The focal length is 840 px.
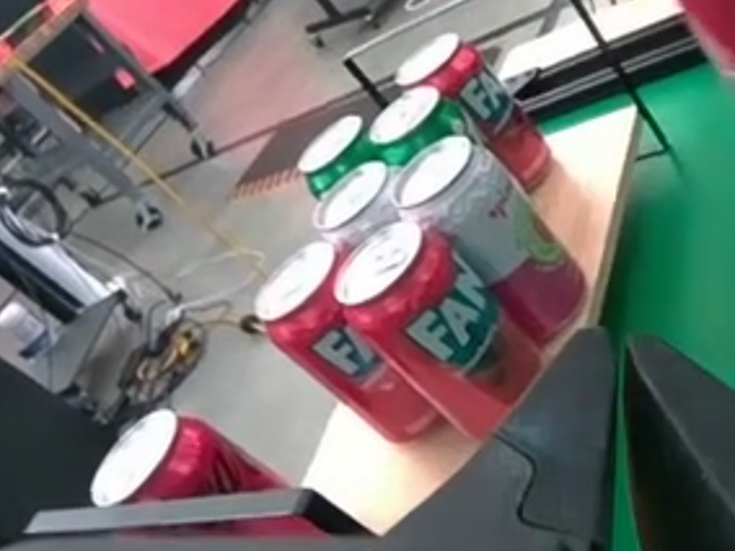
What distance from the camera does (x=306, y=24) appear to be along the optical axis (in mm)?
5016

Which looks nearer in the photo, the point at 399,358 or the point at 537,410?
the point at 537,410

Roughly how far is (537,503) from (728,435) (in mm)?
21

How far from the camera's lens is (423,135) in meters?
0.521

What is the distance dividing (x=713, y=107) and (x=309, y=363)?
37.8 cm

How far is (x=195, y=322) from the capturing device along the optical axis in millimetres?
3221

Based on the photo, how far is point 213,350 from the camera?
2.992m

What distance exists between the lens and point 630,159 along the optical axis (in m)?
0.572

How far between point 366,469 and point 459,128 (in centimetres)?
21.8

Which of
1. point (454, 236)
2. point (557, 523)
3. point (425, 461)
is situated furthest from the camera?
point (425, 461)

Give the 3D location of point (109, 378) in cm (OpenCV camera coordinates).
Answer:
(-90.2, 36.7, 331.2)

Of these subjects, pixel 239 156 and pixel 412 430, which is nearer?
pixel 412 430

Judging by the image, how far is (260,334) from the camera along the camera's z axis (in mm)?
2847

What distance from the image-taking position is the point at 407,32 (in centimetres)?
379.1

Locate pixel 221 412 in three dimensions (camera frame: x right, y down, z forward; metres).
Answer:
(-0.414, 0.403, 2.665)

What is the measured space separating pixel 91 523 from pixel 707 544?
15.54 inches

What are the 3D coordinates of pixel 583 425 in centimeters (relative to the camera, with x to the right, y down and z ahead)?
(2.0, 1.4, 7.5)

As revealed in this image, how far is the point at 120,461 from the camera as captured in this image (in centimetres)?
46.3

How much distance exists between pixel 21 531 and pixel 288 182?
168.6 centimetres

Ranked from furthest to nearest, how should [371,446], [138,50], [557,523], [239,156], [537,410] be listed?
[138,50] > [239,156] > [371,446] > [537,410] > [557,523]

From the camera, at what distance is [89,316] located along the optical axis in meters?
3.557

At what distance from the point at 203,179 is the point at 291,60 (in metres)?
0.919
